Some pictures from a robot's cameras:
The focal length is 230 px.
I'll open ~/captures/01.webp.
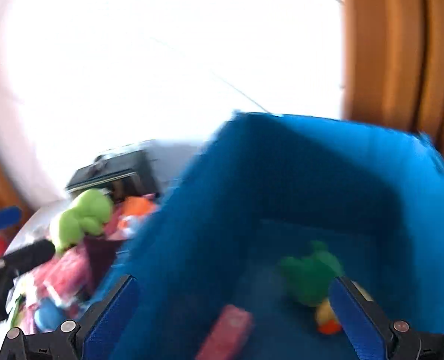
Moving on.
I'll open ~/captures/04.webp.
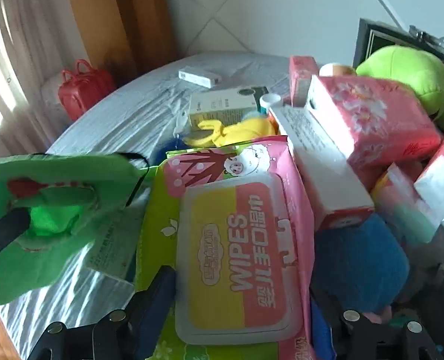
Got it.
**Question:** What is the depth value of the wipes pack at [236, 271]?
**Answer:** Roughly 10.1 centimeters

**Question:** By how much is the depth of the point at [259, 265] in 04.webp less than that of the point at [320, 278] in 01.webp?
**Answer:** 26.0 centimeters

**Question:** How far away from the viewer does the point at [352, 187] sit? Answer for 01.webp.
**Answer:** Roughly 46.4 centimeters

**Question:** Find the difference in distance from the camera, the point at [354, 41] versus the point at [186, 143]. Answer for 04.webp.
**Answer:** Roughly 13.5 centimeters

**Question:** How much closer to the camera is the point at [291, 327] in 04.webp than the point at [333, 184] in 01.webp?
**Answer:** 39.9 centimeters

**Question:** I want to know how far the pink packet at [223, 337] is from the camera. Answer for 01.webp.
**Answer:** Roughly 32.5 centimeters

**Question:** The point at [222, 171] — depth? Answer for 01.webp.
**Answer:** Roughly 40.4 centimeters

